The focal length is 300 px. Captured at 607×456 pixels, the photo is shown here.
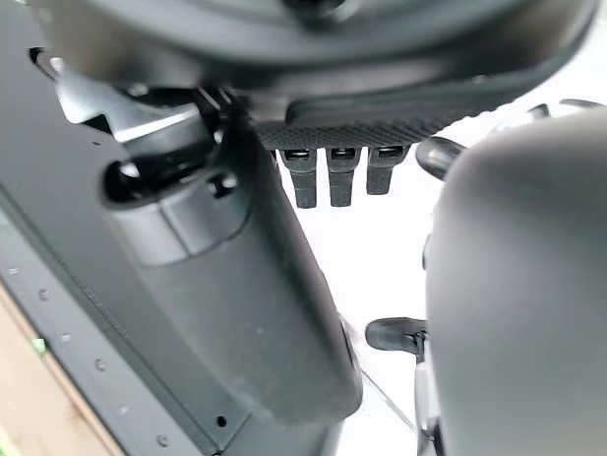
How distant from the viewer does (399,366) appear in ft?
2.004

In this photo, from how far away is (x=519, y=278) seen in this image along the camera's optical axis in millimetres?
75

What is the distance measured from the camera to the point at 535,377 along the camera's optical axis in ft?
0.194

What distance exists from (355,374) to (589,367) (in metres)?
0.072

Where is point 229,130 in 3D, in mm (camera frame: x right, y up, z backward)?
(-15, 20, -60)

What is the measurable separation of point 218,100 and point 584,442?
0.094 m

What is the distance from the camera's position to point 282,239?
70 millimetres

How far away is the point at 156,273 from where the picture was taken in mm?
62

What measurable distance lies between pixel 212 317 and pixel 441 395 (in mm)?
62

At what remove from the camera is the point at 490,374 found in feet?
0.215

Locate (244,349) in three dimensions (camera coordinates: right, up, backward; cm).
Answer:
(-1.5, -3.1, -7.6)

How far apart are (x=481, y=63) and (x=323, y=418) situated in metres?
0.110

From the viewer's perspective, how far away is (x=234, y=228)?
0.060 m

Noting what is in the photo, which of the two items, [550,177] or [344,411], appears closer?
[550,177]

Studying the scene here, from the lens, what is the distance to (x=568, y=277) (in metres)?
0.060

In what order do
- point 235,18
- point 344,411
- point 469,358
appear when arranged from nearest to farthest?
point 235,18 < point 469,358 < point 344,411

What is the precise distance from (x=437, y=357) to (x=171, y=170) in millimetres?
81

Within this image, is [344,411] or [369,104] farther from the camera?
[344,411]

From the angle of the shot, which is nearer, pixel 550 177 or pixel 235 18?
pixel 235 18

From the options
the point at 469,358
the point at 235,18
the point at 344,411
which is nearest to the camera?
the point at 235,18

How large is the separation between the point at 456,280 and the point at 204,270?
2.52 inches

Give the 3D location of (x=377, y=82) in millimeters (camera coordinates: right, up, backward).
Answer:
(14, 27, -56)

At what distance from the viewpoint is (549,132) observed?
8.0 centimetres
